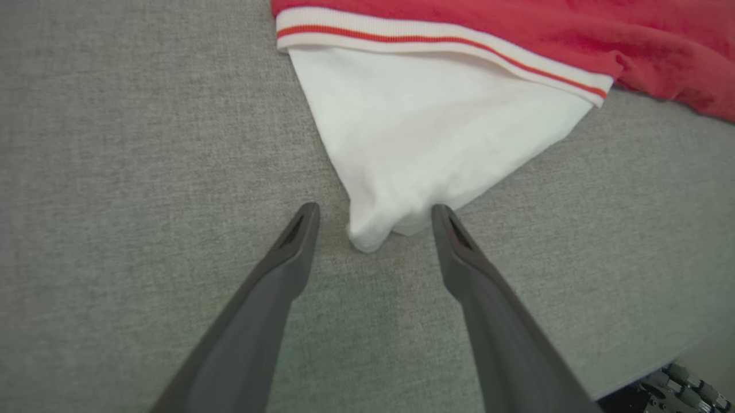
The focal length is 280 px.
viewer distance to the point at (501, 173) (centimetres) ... 11
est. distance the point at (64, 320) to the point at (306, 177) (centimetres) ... 10
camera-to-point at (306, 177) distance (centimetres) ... 11
